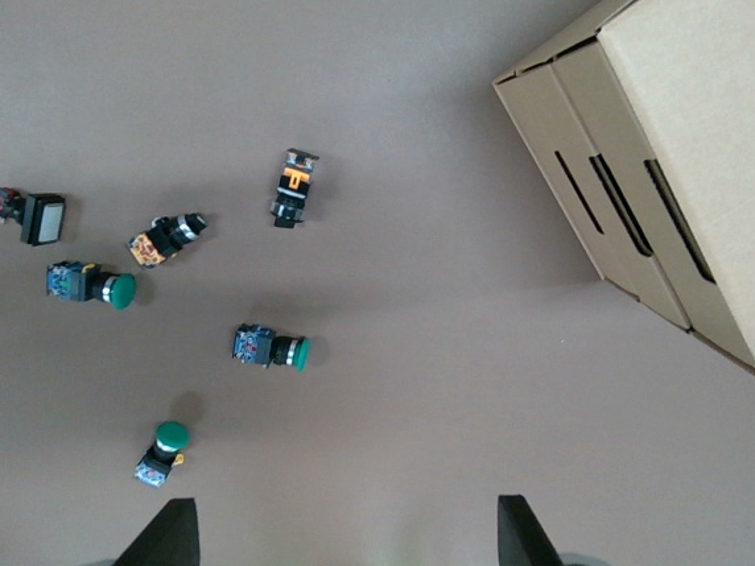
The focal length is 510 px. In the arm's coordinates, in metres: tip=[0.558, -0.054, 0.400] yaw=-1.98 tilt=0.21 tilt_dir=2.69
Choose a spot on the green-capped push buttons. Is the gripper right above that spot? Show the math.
Green-capped push buttons: at (272, 348)
Spot straight below the gripper: (370, 253)
Offset right in the picture ≈ -0.108 m
Offset up in the picture ≈ -0.099 m
Picture right, in the arm's axes = (cos(yaw), sin(yaw)) = (cos(-1.98), sin(-1.98)) = (-0.398, -0.917)
Picture up, in the arm's axes = (-sin(yaw), cos(yaw)) = (0.917, -0.398)
Move = offset right × picture right + offset up × picture up = -0.108 × (-0.398, -0.917) + (-0.099) × (0.917, -0.398) = (-0.048, 0.138) m
Goal = tip + move = (0.558, -0.054) + (-0.048, 0.138) = (0.510, 0.084) m
Distance to move = √((-0.048)² + 0.138²) = 0.146 m
Lined up (within 0.02 m)? 0.146 ≥ 0.02, so no
